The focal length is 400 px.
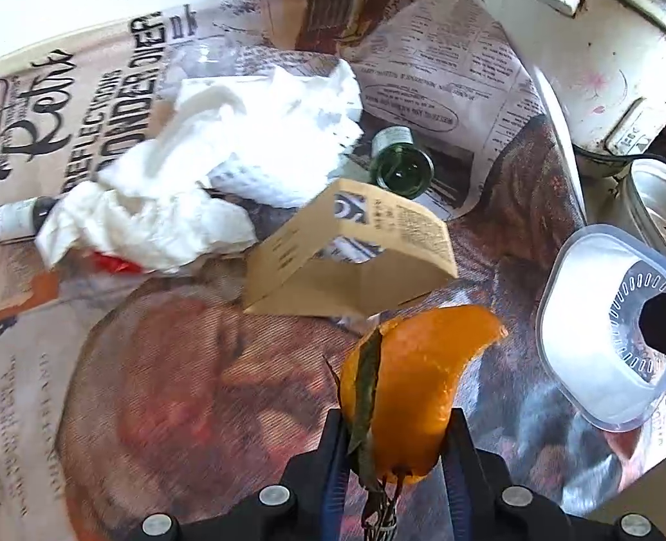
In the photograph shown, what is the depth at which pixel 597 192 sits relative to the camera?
320 mm

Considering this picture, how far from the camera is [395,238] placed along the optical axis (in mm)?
174

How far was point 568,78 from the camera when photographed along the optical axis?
0.26m

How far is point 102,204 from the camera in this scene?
18.5cm

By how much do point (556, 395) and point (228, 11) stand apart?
511 mm

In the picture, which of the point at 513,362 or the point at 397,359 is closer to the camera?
the point at 397,359

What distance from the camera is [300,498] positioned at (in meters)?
0.07

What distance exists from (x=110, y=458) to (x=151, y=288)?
95 mm

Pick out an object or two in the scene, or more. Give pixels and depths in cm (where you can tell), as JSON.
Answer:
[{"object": "green glass bottle", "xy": [400, 163]}, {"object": "torn cardboard box", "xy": [352, 256], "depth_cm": 23.8}, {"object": "small grey bottle", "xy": [20, 219]}, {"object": "newspaper-print tablecloth", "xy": [11, 372]}]

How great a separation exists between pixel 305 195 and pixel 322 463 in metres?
0.18

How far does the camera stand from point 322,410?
0.596 feet

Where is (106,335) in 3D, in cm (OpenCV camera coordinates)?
(-12.5, 3.0, 18.8)

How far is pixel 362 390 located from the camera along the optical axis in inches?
3.93

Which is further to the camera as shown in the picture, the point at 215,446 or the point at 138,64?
the point at 138,64

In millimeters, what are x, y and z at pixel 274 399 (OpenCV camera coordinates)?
(-29, 61, 182)

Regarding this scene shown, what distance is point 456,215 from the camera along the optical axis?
27.9 cm

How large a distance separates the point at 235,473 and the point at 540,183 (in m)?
0.26

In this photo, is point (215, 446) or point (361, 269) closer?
point (215, 446)
